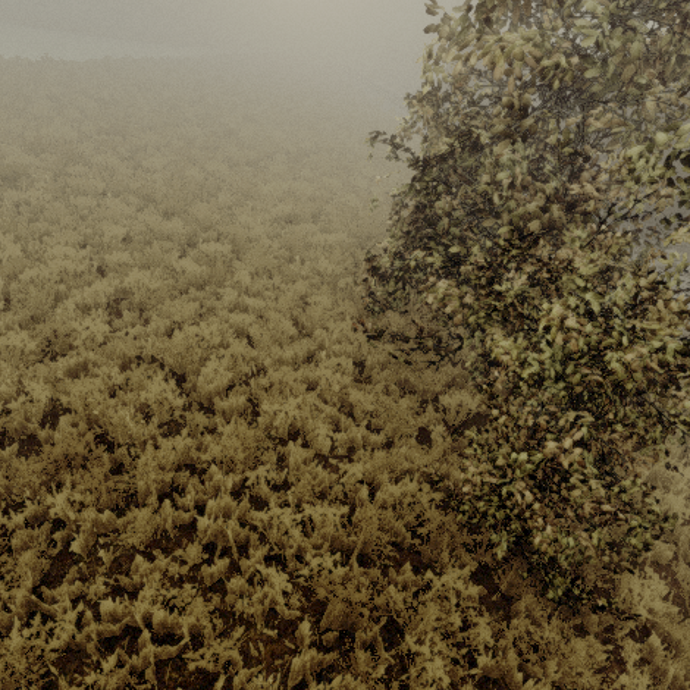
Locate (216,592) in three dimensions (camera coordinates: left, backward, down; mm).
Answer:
(1269, -4847, 2460)

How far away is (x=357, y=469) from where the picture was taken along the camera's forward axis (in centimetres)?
569

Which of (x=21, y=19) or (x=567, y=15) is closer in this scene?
(x=567, y=15)

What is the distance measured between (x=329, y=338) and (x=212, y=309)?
240cm

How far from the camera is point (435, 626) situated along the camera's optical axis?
438 centimetres

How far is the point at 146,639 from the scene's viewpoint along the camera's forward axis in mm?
4231

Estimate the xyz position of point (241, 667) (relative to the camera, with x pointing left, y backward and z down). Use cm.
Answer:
(87, -418, 275)

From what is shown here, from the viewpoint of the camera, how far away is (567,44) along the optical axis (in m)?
4.29

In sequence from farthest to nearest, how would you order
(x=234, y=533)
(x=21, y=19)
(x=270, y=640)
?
(x=21, y=19) → (x=234, y=533) → (x=270, y=640)

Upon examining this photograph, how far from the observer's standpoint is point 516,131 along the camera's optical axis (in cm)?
568

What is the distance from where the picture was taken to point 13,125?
52.6 ft

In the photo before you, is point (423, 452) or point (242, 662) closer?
point (242, 662)

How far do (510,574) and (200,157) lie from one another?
16087 mm

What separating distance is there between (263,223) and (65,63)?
83.6 ft

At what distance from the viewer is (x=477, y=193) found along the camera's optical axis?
217 inches

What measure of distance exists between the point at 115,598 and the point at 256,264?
21.5 ft

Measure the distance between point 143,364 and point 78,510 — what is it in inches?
85.2

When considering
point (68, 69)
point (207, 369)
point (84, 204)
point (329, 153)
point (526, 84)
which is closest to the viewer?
point (526, 84)

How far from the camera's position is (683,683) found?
4520 millimetres

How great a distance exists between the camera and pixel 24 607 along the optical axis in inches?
170

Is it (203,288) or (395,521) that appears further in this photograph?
(203,288)

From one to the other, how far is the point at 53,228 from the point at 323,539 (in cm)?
889

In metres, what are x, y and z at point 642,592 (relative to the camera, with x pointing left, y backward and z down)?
(-3.14, -4.91, 2.59)
